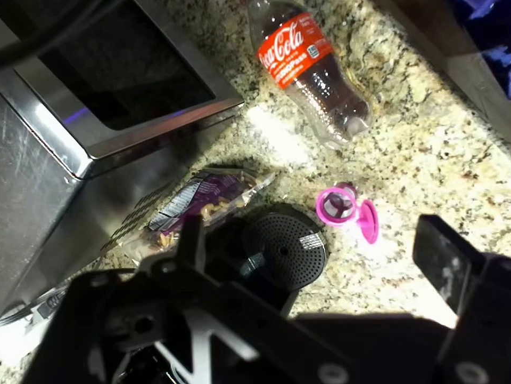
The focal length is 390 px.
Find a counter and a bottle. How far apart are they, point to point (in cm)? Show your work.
Counter: at (433, 147), depth: about 45.2 cm
Bottle: at (306, 68), depth: about 41.3 cm
Offset across the image: about 17.2 cm
Depth offset = 45.2 - 41.3 = 3.9 cm
Distance = sqrt(offset across the image^2 + depth offset^2) = sqrt(17.2^2 + 3.9^2) = 17.6 cm
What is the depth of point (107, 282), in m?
0.106
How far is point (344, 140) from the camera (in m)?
0.431
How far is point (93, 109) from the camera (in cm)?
32.3
